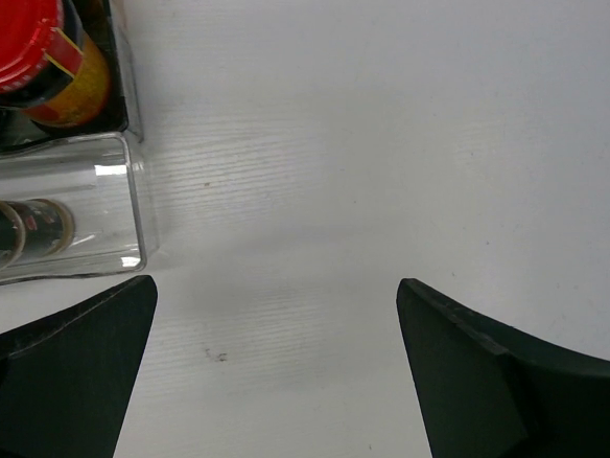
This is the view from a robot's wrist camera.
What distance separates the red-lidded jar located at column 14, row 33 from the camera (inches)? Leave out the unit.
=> 5.9
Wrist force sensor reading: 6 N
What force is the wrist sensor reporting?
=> The wrist sensor is reporting a force of 6 N.
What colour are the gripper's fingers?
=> Dark grey or black
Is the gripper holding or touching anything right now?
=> No, the gripper's jaws are open with nothing between them.
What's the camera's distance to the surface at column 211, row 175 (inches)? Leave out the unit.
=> 11.7
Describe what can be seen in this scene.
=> The view looks down on a pale, mostly empty surface with a few small marks on it. At the upper left are a clear plastic container with a dark cylindrical item inside and a jar with a red lid. Two dark gripper fingers reach in from the bottom corners.
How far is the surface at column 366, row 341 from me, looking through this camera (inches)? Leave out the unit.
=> 12.7
